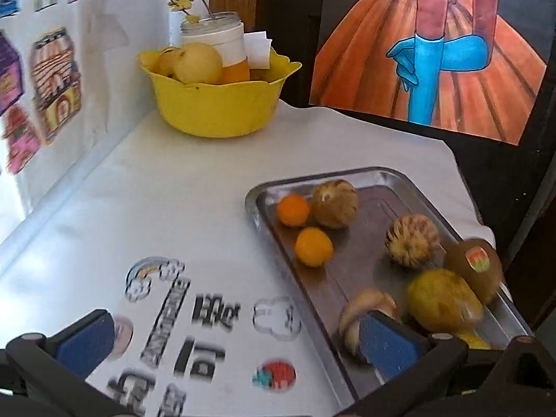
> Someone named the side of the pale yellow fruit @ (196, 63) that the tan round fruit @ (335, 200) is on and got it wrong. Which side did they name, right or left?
left
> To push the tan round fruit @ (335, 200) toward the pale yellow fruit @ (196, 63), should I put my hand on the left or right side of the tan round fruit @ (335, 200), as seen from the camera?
right
